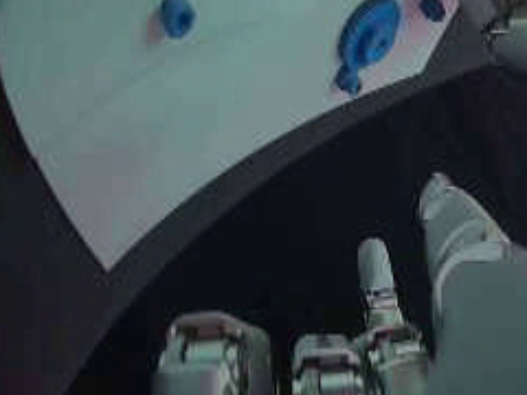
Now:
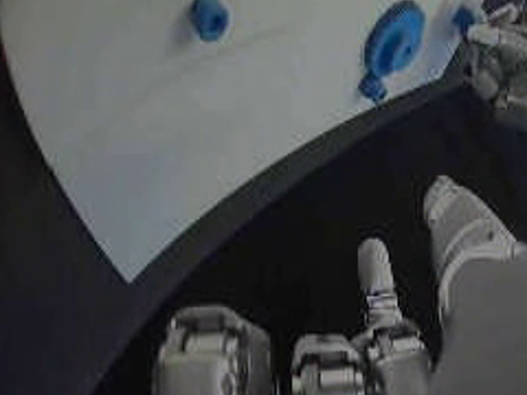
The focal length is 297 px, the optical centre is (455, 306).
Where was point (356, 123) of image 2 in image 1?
[334, 116]
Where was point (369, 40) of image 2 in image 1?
[343, 34]
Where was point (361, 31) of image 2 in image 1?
[334, 25]
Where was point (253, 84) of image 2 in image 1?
[226, 77]
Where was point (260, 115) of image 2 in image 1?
[234, 107]
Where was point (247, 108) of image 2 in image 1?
[220, 100]
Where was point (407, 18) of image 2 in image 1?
[381, 12]
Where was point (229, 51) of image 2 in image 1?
[200, 47]
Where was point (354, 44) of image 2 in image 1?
[328, 38]
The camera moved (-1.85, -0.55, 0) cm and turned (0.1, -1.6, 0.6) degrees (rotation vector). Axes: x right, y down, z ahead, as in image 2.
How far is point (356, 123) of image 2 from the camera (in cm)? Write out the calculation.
In image 1: (334, 116)
Lens distortion: too large to triangulate
Depth by eye ≈ 30.3 cm
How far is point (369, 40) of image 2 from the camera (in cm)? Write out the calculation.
In image 1: (343, 34)
Lens distortion: too large to triangulate
Depth by eye ≈ 19.0 cm
